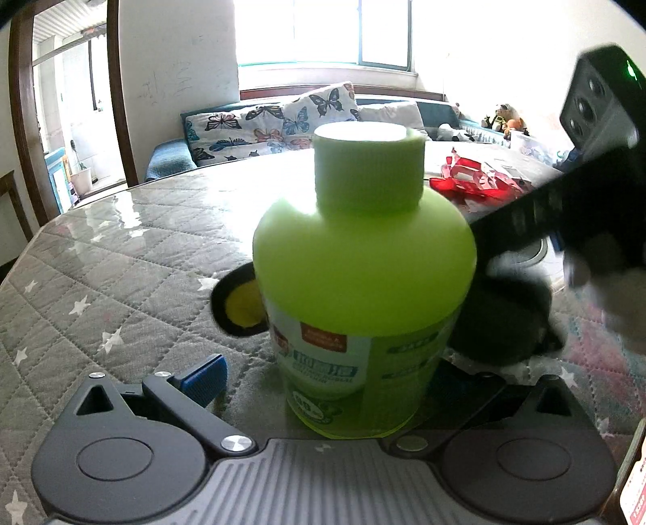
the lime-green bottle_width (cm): 6.4
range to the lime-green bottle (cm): 7.4
